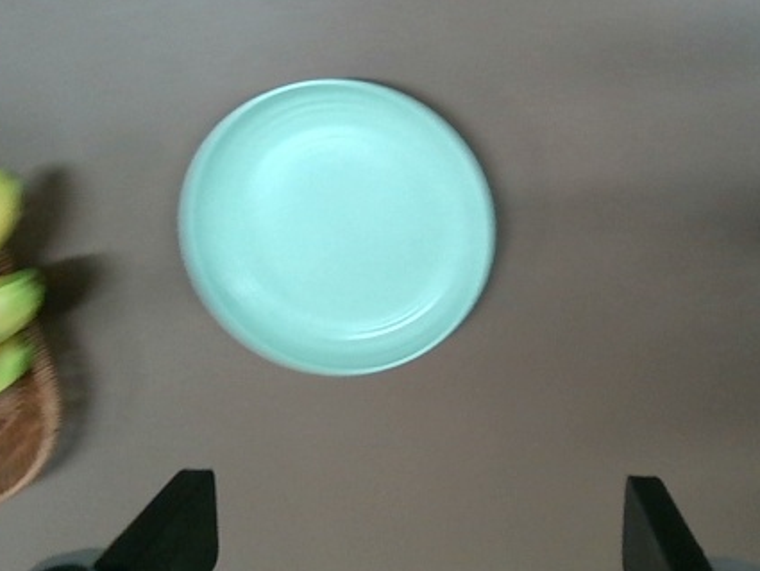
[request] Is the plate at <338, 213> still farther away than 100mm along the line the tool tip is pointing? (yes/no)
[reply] Yes
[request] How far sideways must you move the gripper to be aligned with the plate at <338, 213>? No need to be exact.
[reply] Around 75mm to the left.
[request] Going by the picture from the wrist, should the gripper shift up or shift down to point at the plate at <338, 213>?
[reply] Needs to go up.
